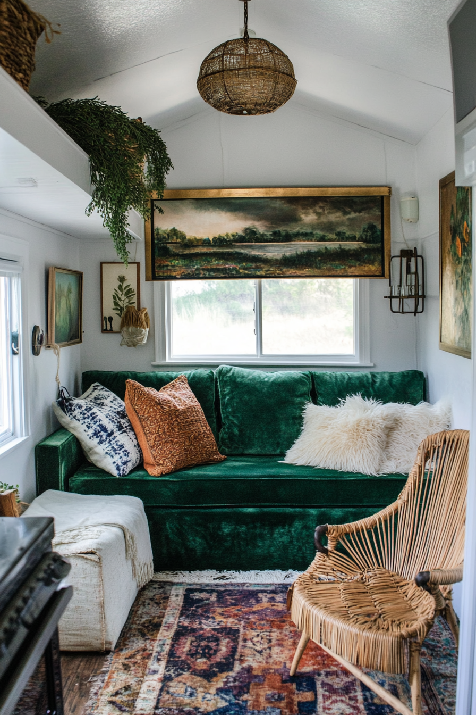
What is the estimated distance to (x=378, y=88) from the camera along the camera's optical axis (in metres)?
3.13

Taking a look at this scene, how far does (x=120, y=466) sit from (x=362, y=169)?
8.36ft

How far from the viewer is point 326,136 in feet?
12.7

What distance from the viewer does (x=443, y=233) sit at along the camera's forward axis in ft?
10.4

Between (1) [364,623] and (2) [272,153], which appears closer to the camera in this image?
(1) [364,623]

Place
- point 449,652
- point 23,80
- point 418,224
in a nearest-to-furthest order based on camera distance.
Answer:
point 23,80 < point 449,652 < point 418,224

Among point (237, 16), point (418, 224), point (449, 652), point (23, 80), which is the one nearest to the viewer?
point (23, 80)

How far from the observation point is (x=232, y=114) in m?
2.59

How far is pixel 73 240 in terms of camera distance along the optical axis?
153 inches

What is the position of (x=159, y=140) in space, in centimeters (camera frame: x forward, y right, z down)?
(285, -40, -110)

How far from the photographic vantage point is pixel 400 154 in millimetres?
3859

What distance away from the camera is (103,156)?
253 centimetres

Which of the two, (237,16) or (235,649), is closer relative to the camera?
(235,649)

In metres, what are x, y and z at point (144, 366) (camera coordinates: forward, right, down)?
(4.08, -0.68, 0.07)

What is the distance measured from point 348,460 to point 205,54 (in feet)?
7.77

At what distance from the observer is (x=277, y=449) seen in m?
3.50

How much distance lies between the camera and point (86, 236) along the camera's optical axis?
3877 millimetres

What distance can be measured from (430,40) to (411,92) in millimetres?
602

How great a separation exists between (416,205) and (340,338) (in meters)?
1.03

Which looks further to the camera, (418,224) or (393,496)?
(418,224)

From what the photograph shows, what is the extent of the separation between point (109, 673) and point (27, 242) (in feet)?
6.98

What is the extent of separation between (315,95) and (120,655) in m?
3.33

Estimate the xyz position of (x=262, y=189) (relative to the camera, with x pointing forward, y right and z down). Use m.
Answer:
(3.88, 0.17, -1.16)
